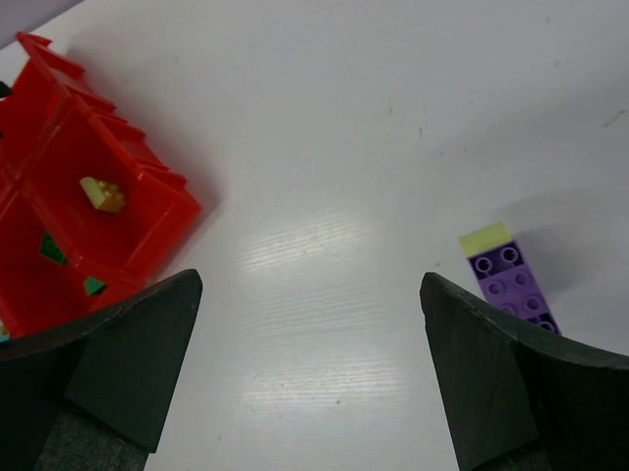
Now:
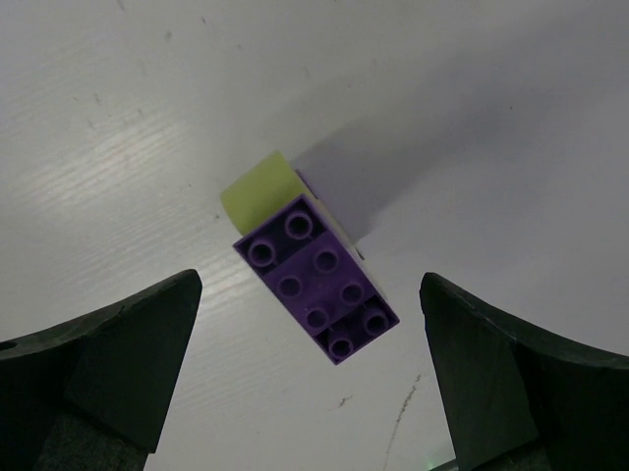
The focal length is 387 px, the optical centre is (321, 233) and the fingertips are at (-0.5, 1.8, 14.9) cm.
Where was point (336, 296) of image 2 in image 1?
[522, 302]
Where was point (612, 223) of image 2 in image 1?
out of view
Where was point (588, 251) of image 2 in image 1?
out of view
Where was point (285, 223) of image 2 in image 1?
[501, 251]
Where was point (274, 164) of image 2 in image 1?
[498, 228]
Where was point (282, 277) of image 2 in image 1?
[491, 282]
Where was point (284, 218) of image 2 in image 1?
[501, 249]
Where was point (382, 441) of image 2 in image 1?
out of view
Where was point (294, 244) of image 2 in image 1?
[504, 265]
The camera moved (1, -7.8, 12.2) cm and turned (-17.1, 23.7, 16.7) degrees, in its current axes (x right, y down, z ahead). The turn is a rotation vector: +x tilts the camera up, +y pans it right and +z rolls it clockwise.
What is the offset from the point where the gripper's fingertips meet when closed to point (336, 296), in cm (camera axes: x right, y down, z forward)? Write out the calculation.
Same point in image 1: (522, 302)
Lens distortion: small
Corrected for the turn = (522, 302) rotated by (17.1, -23.7, -16.7) degrees = (342, 152)
Disparity in y = 152 − 296 = -144 px
Pixels from centre = 152 − 233 = -81 px
Depth = (focal length × move down − pixels from centre × move ahead) / disparity = (387 × (-7.8) − (-81) × 12.2) / (-144) = (-3018.6 − (-988.2)) / (-144) = -2030.4 / (-144) = 14.1 cm
Right of the camera = (x − centre x) × depth / focal length = (336 − 321) × 14.1 / 387 = 0.5 cm
Down from the camera = (y − centre y) × depth / focal length = (296 − 233) × 14.1 / 387 = 2.3 cm
From the fingertips = (right, down, depth) − fingertips = (0.5, 2.3, 14.1) − (-0.5, 1.8, 14.9) = (1.0, 0.5, -0.8) cm
Between the fingers? yes
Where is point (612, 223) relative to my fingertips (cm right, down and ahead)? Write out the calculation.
Same point in image 1: out of view, so can't triangulate
Estimated depth ≈ 25.0 cm
Right of the camera ≈ 19.1 cm
Down from the camera ≈ -0.7 cm
From the fingertips = (right, down, depth) − fingertips = (19.1, -0.7, 25.0) − (-0.5, 1.8, 14.9) = (19.6, -2.5, 10.1) cm
Between the fingers? no
